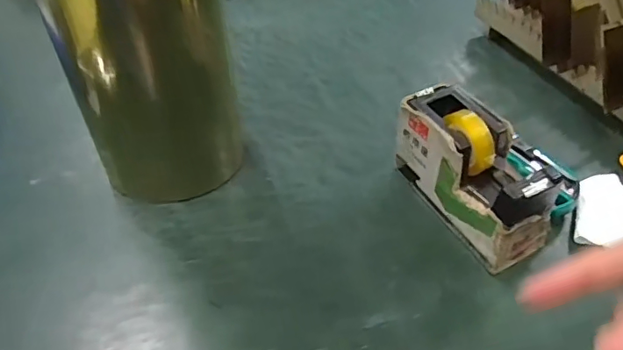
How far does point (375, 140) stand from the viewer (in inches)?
19.21

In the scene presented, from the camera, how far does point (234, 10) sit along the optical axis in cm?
67.5

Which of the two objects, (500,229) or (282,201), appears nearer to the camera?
(500,229)

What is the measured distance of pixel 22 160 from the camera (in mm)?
487

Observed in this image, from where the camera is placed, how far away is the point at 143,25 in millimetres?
359

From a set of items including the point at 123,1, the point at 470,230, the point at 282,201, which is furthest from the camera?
the point at 282,201

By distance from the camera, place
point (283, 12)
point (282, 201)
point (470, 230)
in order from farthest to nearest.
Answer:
point (283, 12) > point (282, 201) > point (470, 230)

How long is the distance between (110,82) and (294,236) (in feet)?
0.57

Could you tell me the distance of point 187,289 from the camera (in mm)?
383

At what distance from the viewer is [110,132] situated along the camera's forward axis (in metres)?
0.41

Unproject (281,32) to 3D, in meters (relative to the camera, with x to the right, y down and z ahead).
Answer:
(-0.036, -0.175, 0.647)

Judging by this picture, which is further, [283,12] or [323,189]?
[283,12]

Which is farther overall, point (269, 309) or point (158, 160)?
point (158, 160)

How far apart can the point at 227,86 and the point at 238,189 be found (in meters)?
0.09

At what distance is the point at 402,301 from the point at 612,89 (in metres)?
0.29

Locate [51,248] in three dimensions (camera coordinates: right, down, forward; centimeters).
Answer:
(-19.6, 5.6, 40.6)

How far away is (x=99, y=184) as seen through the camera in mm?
459

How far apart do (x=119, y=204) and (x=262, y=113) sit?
16.3 cm

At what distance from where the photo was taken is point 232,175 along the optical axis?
46.6 cm

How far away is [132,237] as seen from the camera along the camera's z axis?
0.42m

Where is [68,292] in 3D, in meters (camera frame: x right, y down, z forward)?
(-0.170, 0.083, 0.375)

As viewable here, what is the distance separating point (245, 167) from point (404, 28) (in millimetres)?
300

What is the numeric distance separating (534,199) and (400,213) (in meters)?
0.11
